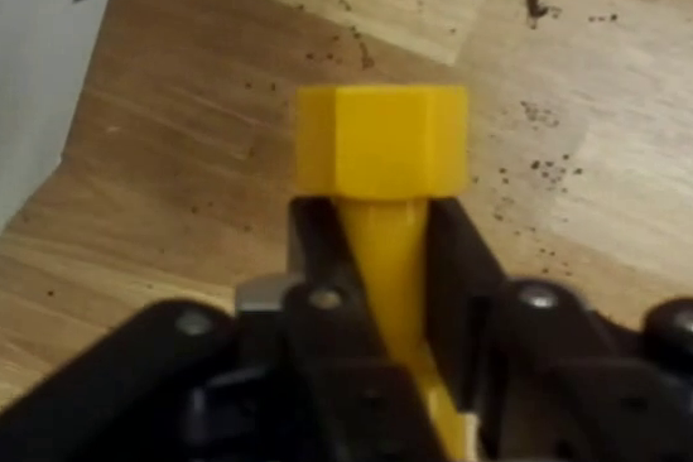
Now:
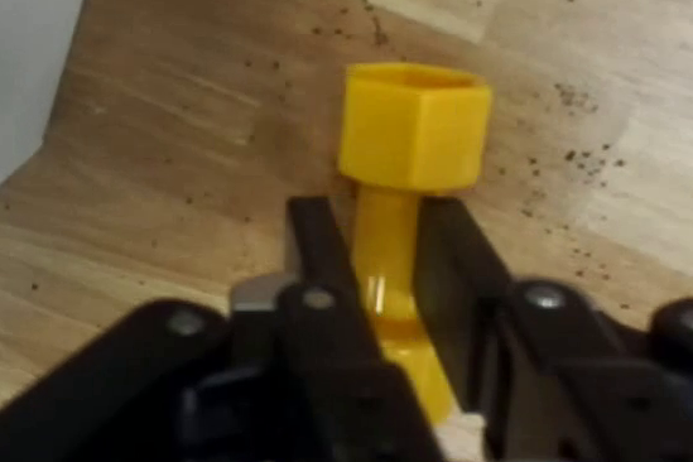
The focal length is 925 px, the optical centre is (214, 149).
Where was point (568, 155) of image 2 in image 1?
[533, 165]
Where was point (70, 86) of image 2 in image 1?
[84, 108]
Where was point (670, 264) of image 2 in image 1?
[624, 261]
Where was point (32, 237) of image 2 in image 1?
[48, 248]
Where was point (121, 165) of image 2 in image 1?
[131, 180]
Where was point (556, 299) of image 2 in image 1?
on the gripper
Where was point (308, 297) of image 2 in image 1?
on the gripper
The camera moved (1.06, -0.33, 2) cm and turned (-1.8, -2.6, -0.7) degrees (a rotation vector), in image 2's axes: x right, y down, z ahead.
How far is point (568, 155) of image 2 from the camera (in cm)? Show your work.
Match in image 1: (533, 165)
Lens distortion: small
Corrected for the turn = (533, 165) rotated by (1.8, 2.6, 0.7) degrees = (581, 140)
Shift in y = 140 - 155 = -15 px
Pixels from centre = 140 - 149 = -9 px
Depth = (focal length * move down - pixels from centre * move ahead) / shift = (925 * (-0.33) - (-9) * 2) / (-15) = (-305.25 - (-18)) / (-15) = -287.25 / (-15) = 19.1 cm
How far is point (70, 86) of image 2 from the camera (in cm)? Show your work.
Match in image 1: (84, 108)
Lens distortion: small
Corrected for the turn = (84, 108) rotated by (1.8, 2.6, 0.7) degrees = (127, 78)
Shift in x = 127 - 70 = 57 px
Pixels from centre = 127 - 214 = -87 px
Depth = (focal length * move right - pixels from centre * move ahead) / shift = (925 * 1.06 - (-87) * 2) / 57 = (980.5 - (-174)) / 57 = 1154.5 / 57 = 20.3 cm
